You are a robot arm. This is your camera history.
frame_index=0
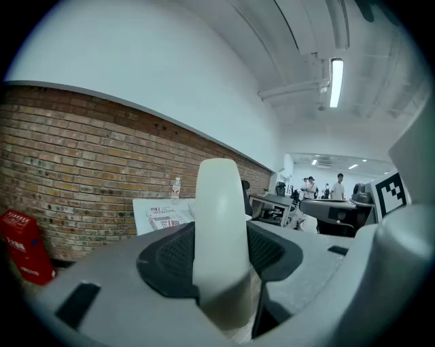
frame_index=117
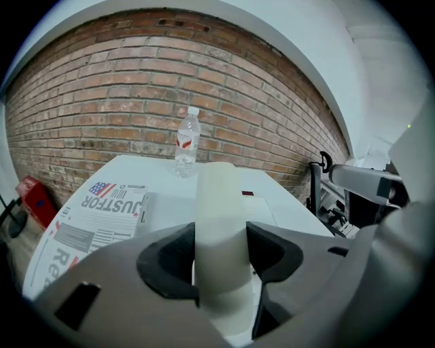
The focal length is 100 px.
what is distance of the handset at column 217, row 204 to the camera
About 8.9 cm
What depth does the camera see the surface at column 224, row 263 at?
About 6.7 cm
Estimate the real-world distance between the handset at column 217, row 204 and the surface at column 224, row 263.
About 5.0 cm
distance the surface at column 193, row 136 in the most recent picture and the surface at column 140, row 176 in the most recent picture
About 21.8 cm
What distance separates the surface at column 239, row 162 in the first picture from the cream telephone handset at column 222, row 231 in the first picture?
About 163.9 cm
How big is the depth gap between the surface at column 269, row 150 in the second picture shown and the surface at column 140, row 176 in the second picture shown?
About 29.6 cm
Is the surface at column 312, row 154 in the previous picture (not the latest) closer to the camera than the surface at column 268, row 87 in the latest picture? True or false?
False
